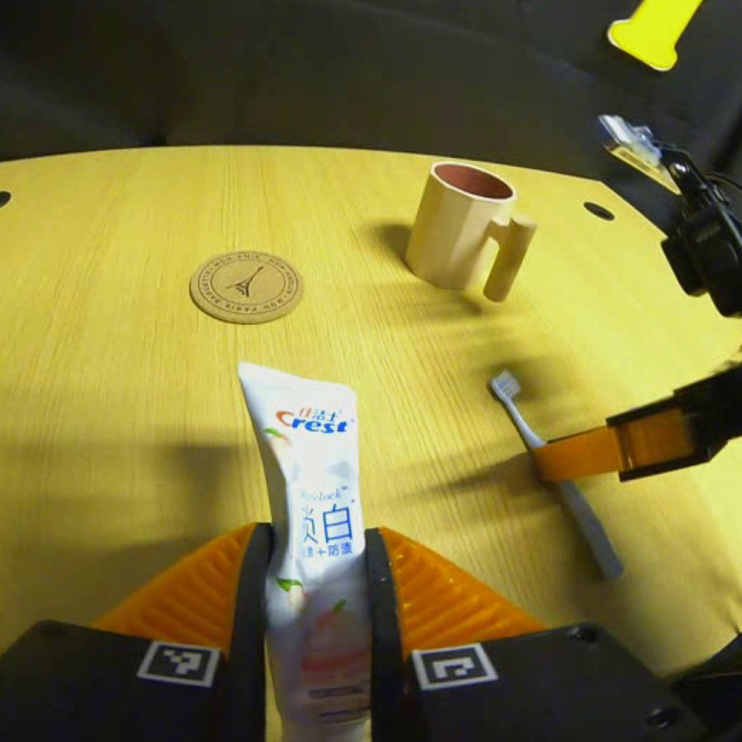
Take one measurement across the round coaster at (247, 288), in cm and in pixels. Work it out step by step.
Physical size: about 9.0 cm
Edges: (190, 287), (302, 287)
Size in pixels = 302 - 190 = 112 px
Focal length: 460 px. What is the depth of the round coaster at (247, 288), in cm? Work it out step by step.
Distance from the camera = focal length * physical size / size in pixels = 460 * 9.0 / 112 = 37.0 cm
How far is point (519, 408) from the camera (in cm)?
30.8
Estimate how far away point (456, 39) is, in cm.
42.5
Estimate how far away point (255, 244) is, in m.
0.40
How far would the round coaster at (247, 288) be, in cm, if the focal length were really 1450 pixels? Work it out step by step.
Distance from the camera = focal length * physical size / size in pixels = 1450 * 9.0 / 112 = 116.5 cm
